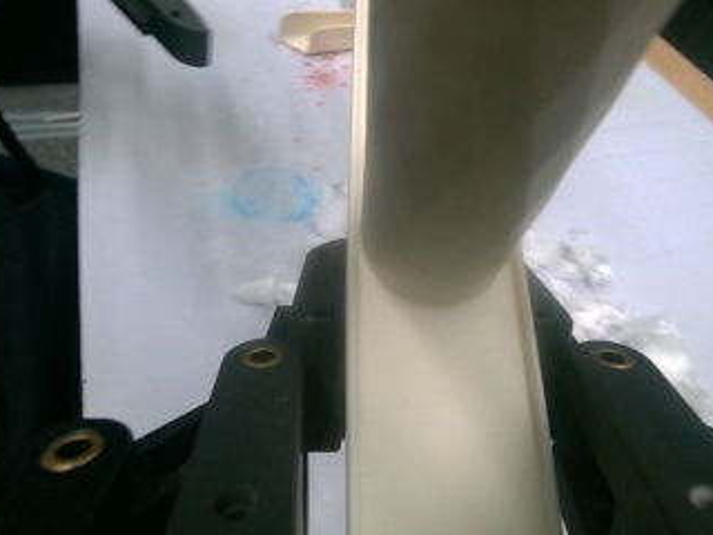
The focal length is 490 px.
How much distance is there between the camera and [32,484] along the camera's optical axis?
0.054 meters

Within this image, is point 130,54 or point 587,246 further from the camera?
point 130,54

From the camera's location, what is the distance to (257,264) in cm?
26.1

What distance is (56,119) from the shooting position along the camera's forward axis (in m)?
1.296

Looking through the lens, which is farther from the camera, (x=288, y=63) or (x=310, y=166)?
(x=288, y=63)

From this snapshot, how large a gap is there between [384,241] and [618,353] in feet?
0.131

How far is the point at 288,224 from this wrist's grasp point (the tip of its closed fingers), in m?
0.179

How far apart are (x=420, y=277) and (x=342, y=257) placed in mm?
22

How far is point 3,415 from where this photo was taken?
0.814ft

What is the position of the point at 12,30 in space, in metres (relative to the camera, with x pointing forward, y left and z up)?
(1.219, 0.855, 0.591)

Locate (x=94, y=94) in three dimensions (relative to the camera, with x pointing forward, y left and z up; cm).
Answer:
(32.6, 17.5, 11.5)

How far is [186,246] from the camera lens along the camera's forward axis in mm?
262

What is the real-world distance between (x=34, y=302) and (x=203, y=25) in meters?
0.206

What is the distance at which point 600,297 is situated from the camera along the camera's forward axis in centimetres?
27.8

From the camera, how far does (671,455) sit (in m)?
0.053

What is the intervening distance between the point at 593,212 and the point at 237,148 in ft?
0.787

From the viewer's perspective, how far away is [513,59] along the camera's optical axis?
4.7 centimetres

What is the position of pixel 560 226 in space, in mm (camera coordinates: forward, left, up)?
(309, -132, 27)

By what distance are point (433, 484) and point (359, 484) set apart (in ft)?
0.033

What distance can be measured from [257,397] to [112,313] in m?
0.199

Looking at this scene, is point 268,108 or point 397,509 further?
point 268,108

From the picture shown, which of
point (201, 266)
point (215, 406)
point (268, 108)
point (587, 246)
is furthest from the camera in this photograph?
point (268, 108)

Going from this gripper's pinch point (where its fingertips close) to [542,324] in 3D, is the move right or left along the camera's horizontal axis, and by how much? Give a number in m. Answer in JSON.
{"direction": "right", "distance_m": 0.020}

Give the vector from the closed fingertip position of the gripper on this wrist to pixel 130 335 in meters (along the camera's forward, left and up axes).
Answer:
(0.116, 0.117, -0.025)

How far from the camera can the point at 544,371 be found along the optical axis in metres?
0.078

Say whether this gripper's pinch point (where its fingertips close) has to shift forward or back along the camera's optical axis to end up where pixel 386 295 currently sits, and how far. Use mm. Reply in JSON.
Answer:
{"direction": "back", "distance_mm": 30}

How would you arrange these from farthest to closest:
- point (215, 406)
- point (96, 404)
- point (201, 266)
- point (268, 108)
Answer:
1. point (268, 108)
2. point (201, 266)
3. point (96, 404)
4. point (215, 406)
